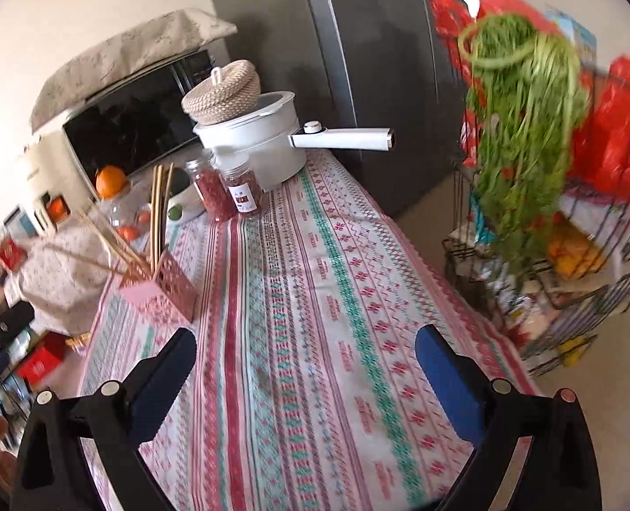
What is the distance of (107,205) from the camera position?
0.610m

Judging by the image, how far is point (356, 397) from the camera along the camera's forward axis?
0.245 metres

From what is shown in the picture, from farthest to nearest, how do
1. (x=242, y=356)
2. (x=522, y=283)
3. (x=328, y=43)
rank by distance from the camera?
(x=328, y=43) → (x=242, y=356) → (x=522, y=283)

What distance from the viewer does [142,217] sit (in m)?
0.616

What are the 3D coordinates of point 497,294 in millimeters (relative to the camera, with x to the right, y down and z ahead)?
(245, 53, 307)

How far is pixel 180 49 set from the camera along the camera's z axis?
1.629ft

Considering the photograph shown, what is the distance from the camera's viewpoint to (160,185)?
1.040ft

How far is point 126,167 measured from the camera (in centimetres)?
59.0

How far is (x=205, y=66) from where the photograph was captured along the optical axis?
0.579 metres

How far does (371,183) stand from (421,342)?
67.9cm

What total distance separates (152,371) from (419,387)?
24.6 cm

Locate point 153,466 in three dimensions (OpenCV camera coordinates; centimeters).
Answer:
(-18.8, 25.0, 20.7)

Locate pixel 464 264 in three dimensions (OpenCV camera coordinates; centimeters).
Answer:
(25.9, 1.6, 42.4)

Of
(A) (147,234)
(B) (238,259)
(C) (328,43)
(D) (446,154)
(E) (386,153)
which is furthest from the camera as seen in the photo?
(D) (446,154)

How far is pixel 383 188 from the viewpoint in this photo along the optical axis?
77.9cm

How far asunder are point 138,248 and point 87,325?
460mm

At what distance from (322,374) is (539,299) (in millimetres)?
273

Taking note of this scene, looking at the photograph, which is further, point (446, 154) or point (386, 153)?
point (446, 154)

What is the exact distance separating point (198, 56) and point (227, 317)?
2.256ft

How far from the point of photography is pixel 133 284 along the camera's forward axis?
330mm

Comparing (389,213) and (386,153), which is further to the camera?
(389,213)

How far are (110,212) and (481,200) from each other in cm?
73.5
